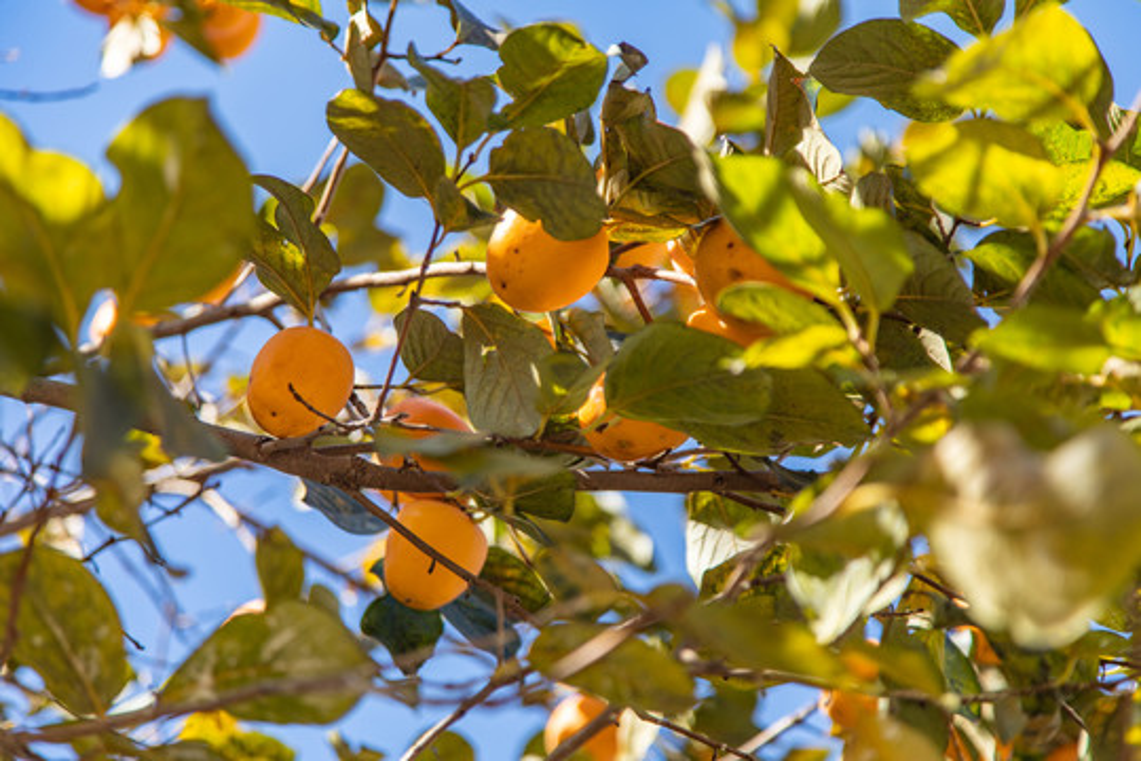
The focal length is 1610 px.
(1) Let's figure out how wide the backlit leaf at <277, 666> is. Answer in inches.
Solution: About 2 in across.
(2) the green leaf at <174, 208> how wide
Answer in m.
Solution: Looks like 0.05 m.
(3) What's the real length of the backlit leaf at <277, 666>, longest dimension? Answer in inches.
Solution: Best guess, 3 in.
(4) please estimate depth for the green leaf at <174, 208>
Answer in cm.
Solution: I'd estimate 61 cm.
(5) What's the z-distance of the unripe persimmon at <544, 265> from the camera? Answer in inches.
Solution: It's roughly 36 in from the lens.
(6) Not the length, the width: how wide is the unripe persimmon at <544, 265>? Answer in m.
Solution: I'd estimate 0.07 m.
